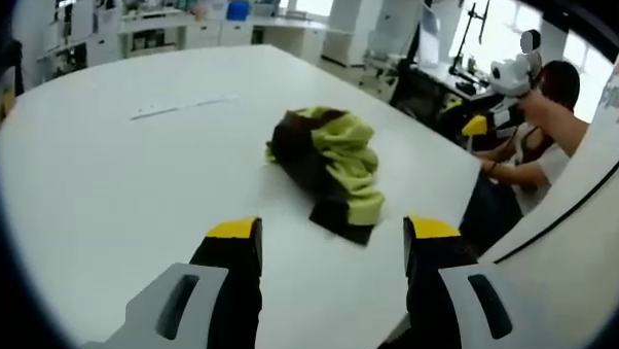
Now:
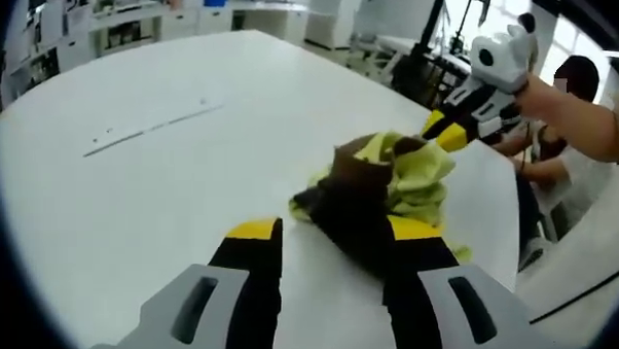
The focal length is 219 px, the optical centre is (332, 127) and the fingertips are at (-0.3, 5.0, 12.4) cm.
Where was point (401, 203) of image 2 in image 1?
[330, 151]
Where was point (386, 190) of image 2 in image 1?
[311, 135]
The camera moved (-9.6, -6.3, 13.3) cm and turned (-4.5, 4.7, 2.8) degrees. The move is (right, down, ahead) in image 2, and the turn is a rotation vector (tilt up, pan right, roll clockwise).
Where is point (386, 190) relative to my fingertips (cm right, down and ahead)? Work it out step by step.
In image 1: (311, 135)
Lens distortion: small
With the camera's turn undone = (311, 135) rotated by (4.5, -4.7, -2.8) degrees = (293, 119)
Parallax in x = 293 - 386 = -93 px
Pixels from centre = 293 - 332 = -39 px
Depth = (focal length · move right - pixels from centre · move ahead) / parallax = (219 · (-9.6) - (-39) · 13.3) / (-93) = (-2102.4 - (-518.7)) / (-93) = -1583.7 / (-93) = 17.0 cm
Right of the camera ≈ 4.4 cm
Down from the camera ≈ 5.1 cm
Offset = (right, down, depth) - fingertips = (4.4, 5.1, 17.0) - (-0.3, 5.0, 12.4) = (4.7, 0.1, 4.6) cm
Would the fingertips close on that exact spot? no
